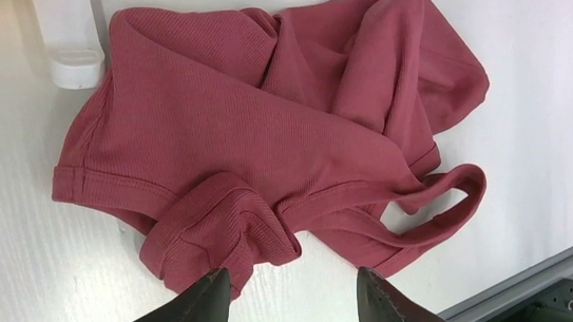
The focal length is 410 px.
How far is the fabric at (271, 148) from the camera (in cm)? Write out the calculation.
Physical span ≈ 17.2 cm
Edge pixels: (257, 9), (283, 263)
Apparent span = √((283 − 257)² + (263 − 9)²) = 255 px
Depth = focal length × physical span ÷ apparent span = 410 × 17.2 ÷ 255 = 27.7 cm
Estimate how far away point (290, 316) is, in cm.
34.6
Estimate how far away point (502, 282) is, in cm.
49.4
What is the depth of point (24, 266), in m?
0.245
